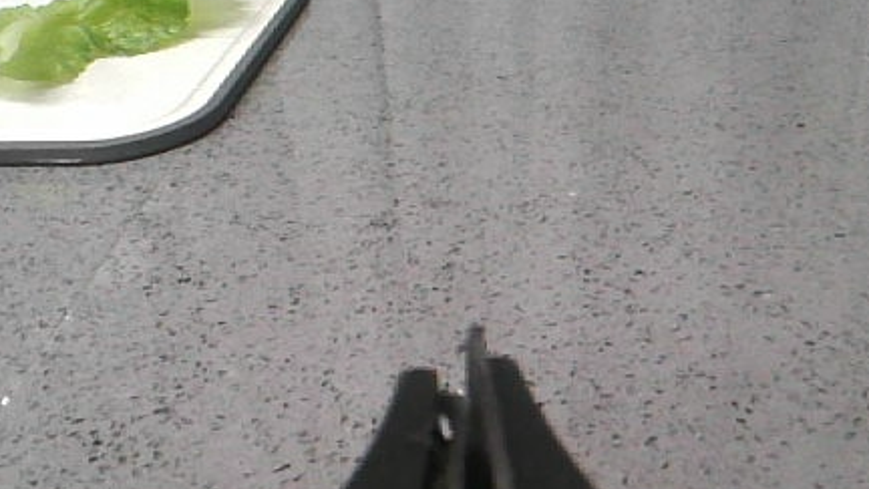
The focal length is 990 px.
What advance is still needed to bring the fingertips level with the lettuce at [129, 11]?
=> It's 37.0 cm.
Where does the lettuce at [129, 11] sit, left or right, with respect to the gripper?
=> Should be left.
